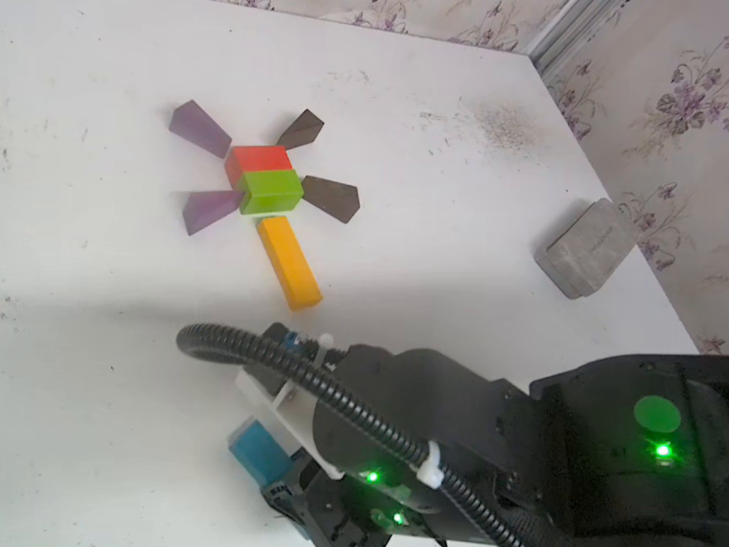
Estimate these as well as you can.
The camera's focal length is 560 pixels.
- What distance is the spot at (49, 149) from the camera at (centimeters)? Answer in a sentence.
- The spot at (49, 149) appears at a camera distance of 46.7 cm.
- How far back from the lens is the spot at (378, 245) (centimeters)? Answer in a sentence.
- The range from the camera to the spot at (378, 245) is 63.0 cm.
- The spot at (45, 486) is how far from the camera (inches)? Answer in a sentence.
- In this image, the depth of the spot at (45, 486) is roughly 13.3 in.
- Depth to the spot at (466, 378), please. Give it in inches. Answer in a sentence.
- The spot at (466, 378) sits 10.8 in from the camera.
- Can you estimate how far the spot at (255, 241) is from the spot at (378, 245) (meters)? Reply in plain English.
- Straight-line distance, the spot at (378, 245) to the spot at (255, 241): 0.146 m.
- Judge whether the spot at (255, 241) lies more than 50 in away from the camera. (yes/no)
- no
